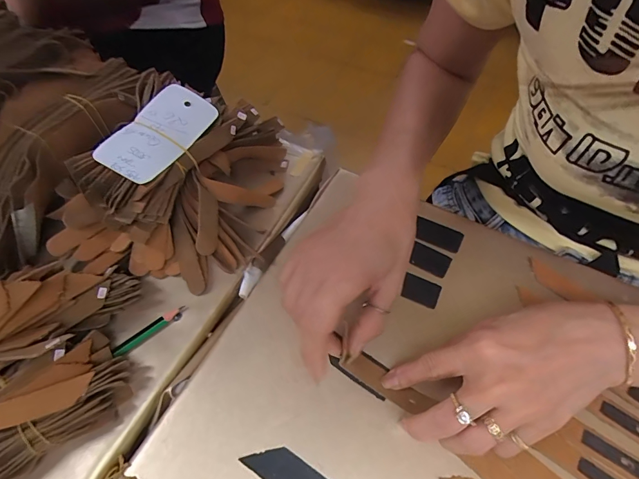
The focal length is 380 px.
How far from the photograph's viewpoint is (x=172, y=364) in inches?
11.35

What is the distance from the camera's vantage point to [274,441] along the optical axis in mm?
260

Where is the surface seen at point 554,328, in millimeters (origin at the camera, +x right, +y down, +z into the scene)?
(142, 53, 226)

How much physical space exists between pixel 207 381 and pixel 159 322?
0.061 meters

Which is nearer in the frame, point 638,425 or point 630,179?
point 630,179

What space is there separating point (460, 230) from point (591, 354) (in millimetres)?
150

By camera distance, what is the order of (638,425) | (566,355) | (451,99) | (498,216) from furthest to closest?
1. (498,216)
2. (451,99)
3. (638,425)
4. (566,355)

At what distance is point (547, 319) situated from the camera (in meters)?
0.232

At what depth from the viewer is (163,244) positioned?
1.042ft

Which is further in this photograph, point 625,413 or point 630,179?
point 625,413

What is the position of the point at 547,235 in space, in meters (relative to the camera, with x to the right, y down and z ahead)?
(0.219, -0.003, 0.362)

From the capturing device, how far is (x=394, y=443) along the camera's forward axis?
258mm

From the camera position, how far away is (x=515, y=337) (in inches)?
8.84

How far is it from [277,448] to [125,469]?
0.337 feet

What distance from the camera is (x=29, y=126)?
345mm

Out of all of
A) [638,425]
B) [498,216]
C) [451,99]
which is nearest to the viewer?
[638,425]

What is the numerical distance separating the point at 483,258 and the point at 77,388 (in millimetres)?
324

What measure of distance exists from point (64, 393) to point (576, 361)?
0.318 meters

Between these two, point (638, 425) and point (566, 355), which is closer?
point (566, 355)

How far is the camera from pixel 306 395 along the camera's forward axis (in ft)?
0.902

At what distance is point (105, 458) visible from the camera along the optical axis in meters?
0.255

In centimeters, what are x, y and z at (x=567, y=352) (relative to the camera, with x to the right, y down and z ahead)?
(14.5, 6.6, 21.9)

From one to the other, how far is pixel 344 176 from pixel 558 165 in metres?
0.190
